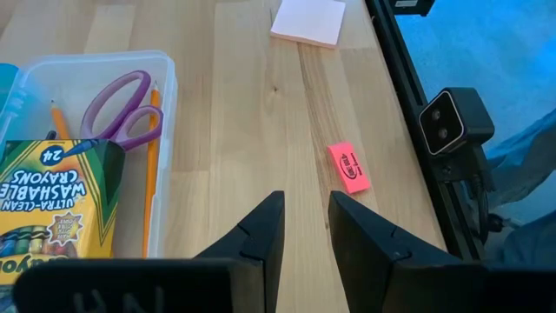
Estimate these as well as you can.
axial distance tip to the yellow-green crayon box located at column 48, row 200: 7 centimeters.
the yellow-green crayon box located at column 48, row 200 side relative to gripper (left/right): Left.
the tiny pink eraser located at column 348, row 168 or the purple-handled scissors located at column 117, row 109 closer to end-of-arm tool: The tiny pink eraser.
